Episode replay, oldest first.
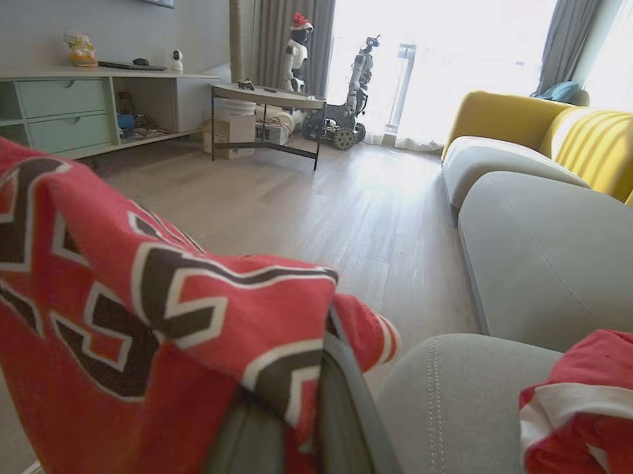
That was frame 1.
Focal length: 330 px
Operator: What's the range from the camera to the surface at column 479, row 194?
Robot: 4.4ft.
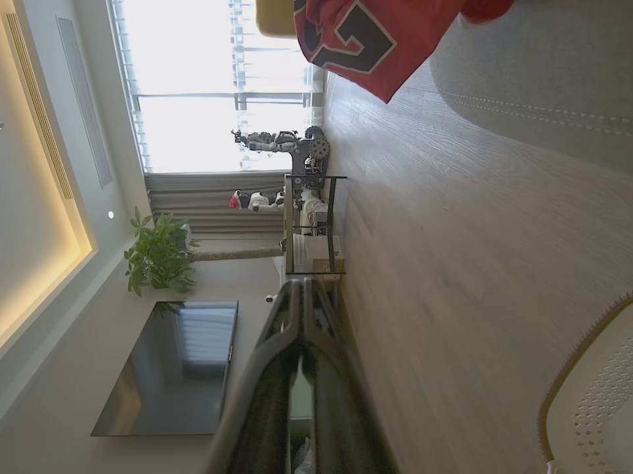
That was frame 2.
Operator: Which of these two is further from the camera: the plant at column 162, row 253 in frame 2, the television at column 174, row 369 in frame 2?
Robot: The plant.
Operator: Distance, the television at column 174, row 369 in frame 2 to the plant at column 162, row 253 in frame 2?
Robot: 5.0ft.
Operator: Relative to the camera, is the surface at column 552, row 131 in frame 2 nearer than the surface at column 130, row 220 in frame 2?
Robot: Yes.
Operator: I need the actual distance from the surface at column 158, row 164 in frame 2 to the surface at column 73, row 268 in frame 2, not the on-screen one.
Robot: 5.1ft.
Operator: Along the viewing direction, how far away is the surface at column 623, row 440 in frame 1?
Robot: 0.7ft.
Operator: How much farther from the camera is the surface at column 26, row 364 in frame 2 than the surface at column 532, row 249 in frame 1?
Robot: 5.1ft.
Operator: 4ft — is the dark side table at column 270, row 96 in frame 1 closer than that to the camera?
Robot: No.
